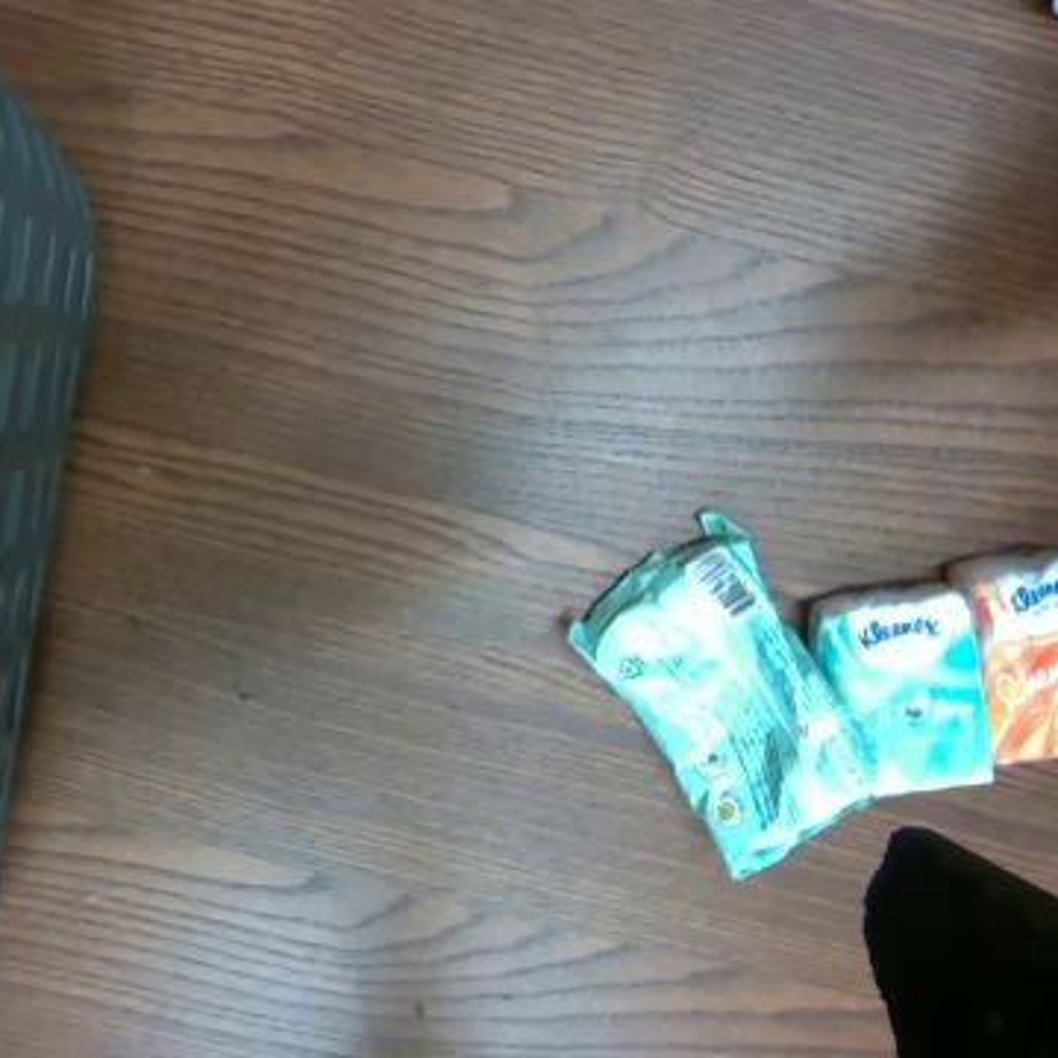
> From end to end, how long is the teal foil packet at column 686, row 642, in cm?
That's around 12 cm.
> From the camera, how far is the teal foil packet at column 686, row 642, in cm?
It's about 36 cm away.
> will need to grip the teal foil packet at column 686, row 642, how wide is it
Use cm.
About 6 cm, judging by the image.
